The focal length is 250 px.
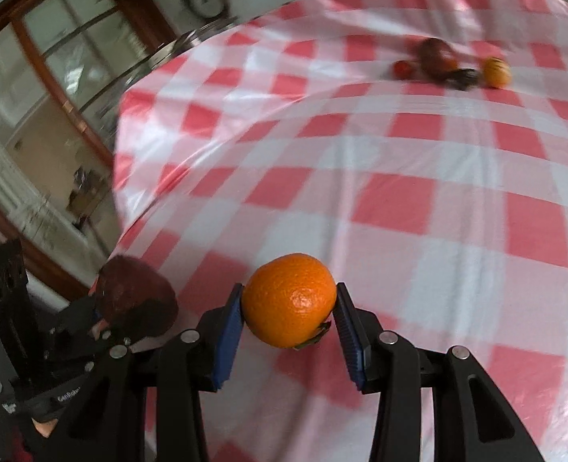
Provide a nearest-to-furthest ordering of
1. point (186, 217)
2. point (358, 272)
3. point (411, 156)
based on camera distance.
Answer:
point (358, 272), point (411, 156), point (186, 217)

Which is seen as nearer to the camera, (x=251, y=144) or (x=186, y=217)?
(x=186, y=217)

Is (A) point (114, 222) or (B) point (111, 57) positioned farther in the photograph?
(A) point (114, 222)

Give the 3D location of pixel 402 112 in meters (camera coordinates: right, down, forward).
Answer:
(0.135, -0.135, 0.235)

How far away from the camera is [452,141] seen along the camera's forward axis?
0.176m

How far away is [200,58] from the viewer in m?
0.352

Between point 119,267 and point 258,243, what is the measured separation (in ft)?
0.361

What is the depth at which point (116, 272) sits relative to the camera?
13.8cm

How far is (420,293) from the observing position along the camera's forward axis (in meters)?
0.120

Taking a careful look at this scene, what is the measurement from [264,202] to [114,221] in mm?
2970

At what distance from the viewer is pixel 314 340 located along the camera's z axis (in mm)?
104

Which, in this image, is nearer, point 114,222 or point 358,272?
point 358,272

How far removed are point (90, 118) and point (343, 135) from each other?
1.702 meters

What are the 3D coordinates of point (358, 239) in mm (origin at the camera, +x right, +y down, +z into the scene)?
(50, 6, 161)

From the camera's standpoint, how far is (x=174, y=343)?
7.3 cm

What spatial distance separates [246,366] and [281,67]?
428 mm

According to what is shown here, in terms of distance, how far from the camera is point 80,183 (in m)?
2.815

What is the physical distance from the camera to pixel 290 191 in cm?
22.3

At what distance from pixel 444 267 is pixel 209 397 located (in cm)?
16.8

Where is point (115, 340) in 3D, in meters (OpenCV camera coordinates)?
(-0.102, 0.065, 0.112)

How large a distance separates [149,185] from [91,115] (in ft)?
4.820

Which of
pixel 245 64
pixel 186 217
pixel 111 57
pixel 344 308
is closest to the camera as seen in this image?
pixel 344 308

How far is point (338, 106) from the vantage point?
0.980 feet
